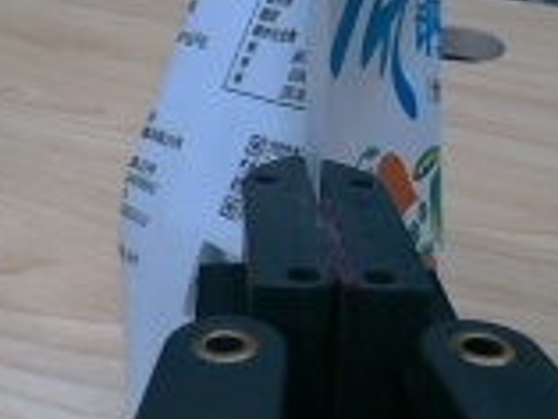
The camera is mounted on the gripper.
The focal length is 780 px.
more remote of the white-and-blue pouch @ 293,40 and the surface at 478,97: the surface at 478,97
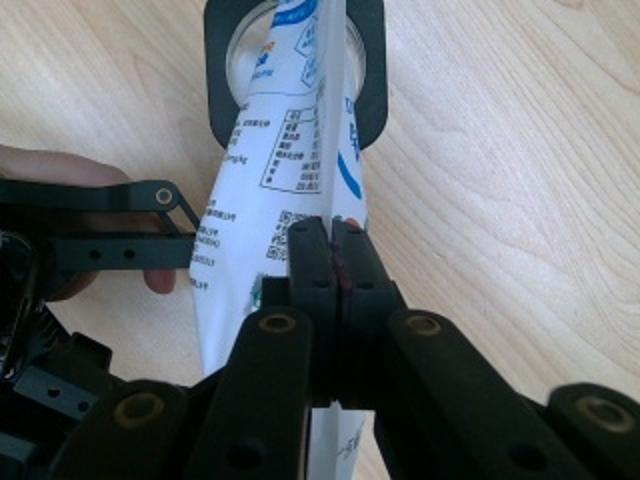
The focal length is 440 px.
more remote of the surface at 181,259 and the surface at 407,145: the surface at 407,145
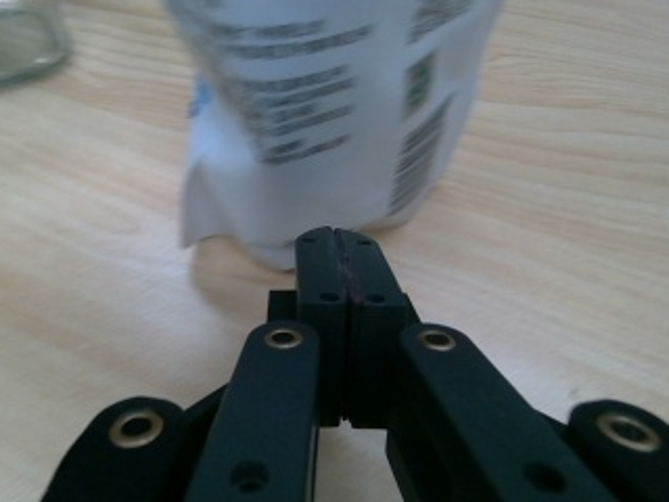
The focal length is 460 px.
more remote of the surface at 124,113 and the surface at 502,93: the surface at 502,93
